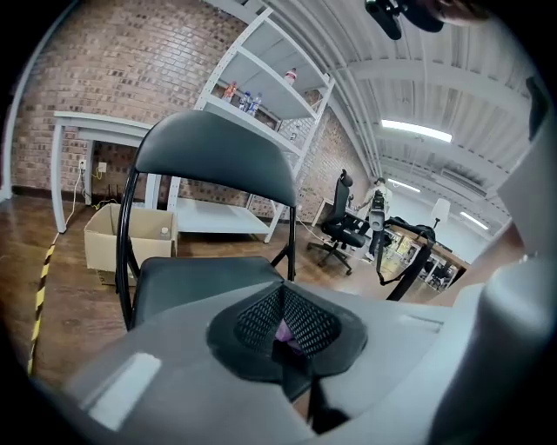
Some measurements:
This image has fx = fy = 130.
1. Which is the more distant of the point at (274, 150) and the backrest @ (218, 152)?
the point at (274, 150)
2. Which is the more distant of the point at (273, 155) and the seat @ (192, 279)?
the point at (273, 155)
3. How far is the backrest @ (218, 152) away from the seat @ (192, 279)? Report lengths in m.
approx. 0.303 m
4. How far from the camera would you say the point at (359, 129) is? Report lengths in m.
approx. 2.429 m
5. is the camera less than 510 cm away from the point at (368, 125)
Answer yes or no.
yes
